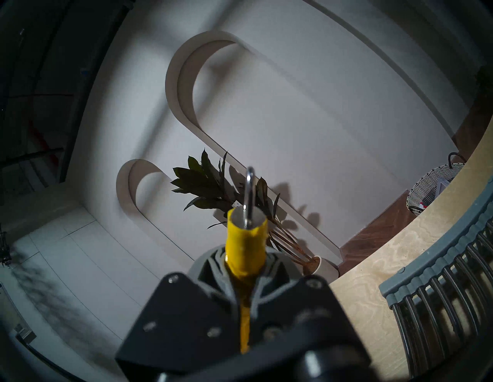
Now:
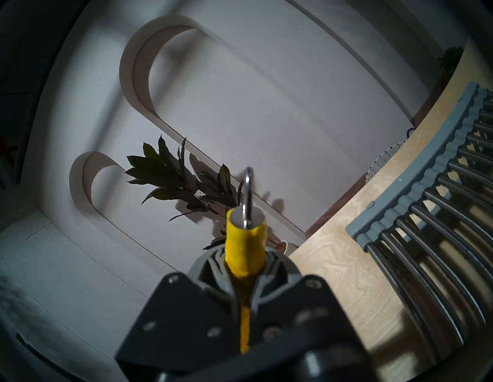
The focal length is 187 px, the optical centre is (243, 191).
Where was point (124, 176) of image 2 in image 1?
[167, 183]
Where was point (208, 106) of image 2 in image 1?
[248, 120]
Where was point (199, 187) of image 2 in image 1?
[236, 198]
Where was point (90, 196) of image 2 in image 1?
[135, 199]
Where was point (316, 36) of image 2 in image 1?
[358, 51]
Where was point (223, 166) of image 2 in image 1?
[261, 178]
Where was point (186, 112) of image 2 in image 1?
[227, 125]
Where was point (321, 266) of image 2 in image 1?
[354, 302]
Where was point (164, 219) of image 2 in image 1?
[203, 227]
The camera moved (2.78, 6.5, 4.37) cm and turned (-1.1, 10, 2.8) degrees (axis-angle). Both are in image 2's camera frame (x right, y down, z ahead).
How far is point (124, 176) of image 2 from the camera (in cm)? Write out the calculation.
Same point in image 1: (167, 183)
Lens distortion: too large to triangulate
Estimated depth ≈ 174.3 cm
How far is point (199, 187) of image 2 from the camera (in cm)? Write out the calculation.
Same point in image 1: (236, 198)
Lens distortion: small
Without the rotation = (236, 198) rotated by (1.1, -10, -2.8) degrees = (203, 196)
Disparity in y = 196 - 187 = 9 px, too small to triangulate
Estimated depth ≈ 140.6 cm
